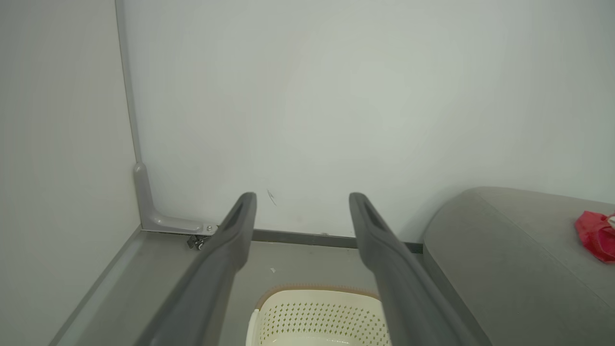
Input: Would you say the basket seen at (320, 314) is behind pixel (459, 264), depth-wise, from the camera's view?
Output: Nope.
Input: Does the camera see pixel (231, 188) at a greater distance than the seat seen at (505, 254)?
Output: Yep.
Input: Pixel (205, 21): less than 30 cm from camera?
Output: Nope.
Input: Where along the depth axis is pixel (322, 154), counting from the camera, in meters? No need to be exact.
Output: About 0.60 m.
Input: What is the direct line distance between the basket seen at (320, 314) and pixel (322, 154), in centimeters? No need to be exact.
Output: About 36 cm.
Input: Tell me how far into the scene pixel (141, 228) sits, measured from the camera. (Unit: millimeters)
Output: About 590 mm.
